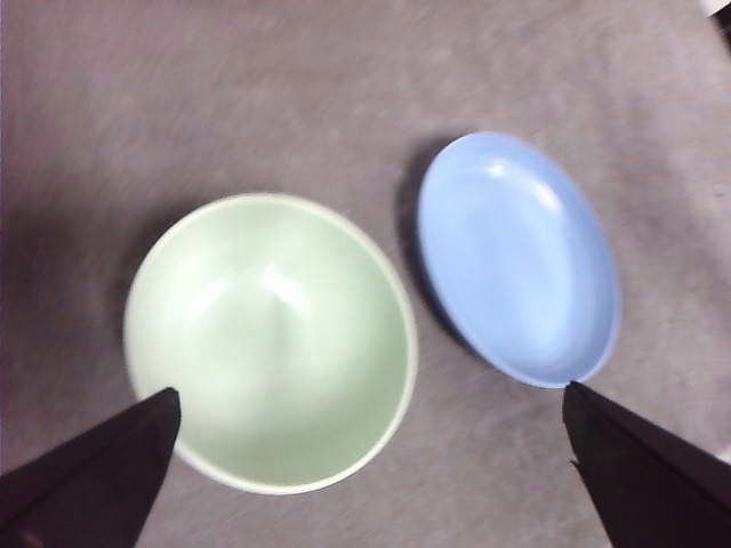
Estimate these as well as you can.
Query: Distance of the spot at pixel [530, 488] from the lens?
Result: ~0.352 metres
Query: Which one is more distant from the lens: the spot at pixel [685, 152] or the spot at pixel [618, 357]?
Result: the spot at pixel [685, 152]
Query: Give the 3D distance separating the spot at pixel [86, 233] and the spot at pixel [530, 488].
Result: ~0.312 metres
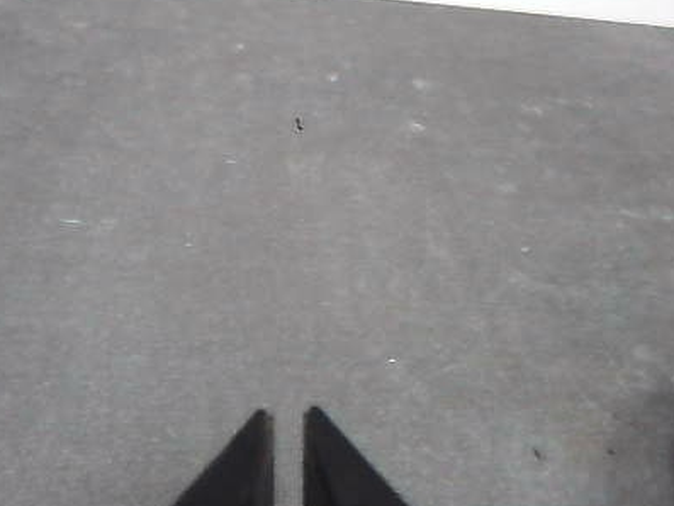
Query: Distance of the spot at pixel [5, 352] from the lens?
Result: ~0.277 metres
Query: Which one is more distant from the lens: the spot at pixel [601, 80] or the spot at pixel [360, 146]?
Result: the spot at pixel [601, 80]
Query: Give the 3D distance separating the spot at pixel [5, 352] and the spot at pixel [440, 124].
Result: ~0.312 metres
